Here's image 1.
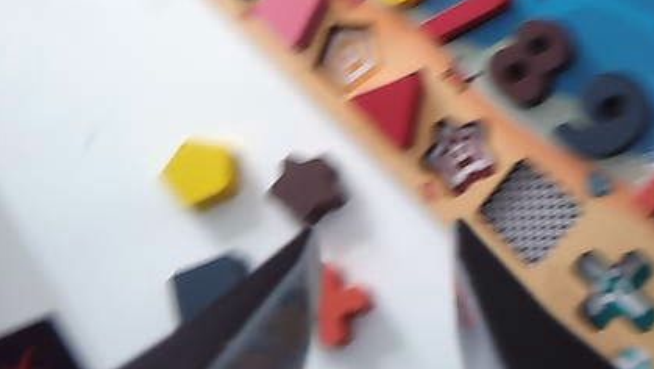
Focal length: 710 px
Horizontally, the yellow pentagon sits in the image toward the left.
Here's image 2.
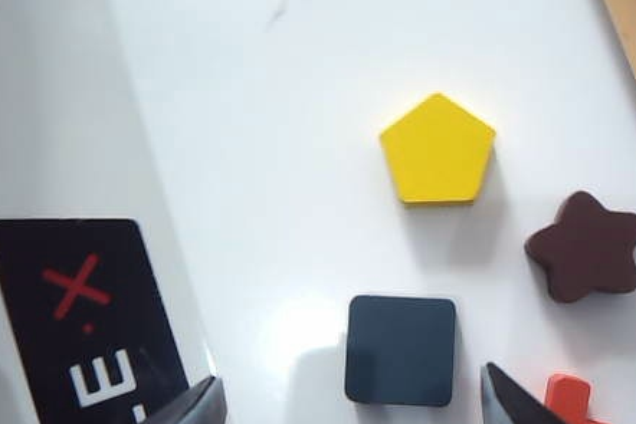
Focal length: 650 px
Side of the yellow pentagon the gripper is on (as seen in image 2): left
